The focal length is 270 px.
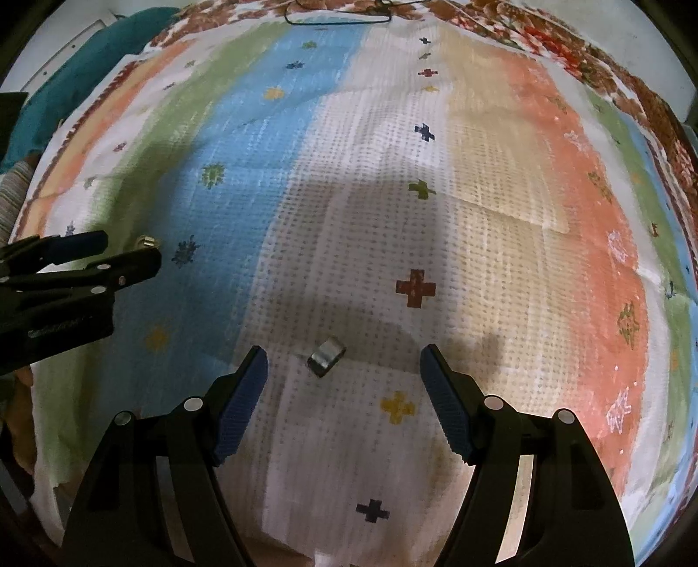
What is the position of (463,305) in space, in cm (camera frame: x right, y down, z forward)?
(5.9, 1.0, 12.8)

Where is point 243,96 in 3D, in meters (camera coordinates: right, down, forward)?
(-0.102, -0.183, 0.198)

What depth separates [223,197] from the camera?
0.157m

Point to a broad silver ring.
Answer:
(326, 360)

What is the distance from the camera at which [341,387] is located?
11.9 centimetres

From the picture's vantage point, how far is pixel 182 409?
67 millimetres

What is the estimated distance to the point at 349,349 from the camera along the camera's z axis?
0.124m

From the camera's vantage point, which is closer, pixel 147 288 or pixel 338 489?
pixel 338 489

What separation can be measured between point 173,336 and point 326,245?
0.104 m

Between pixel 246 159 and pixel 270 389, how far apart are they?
150 mm

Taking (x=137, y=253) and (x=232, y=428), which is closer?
(x=232, y=428)

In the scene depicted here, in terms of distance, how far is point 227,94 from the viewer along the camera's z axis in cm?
20.2

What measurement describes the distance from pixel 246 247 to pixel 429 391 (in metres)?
0.121

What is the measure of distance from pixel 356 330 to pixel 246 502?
0.113 metres

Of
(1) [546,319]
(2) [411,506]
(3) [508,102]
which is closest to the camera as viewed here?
(2) [411,506]

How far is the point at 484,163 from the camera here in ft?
0.522

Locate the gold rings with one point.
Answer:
[147, 241]

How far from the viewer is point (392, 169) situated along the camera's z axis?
6.14 inches

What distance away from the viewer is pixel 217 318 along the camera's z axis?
133 millimetres
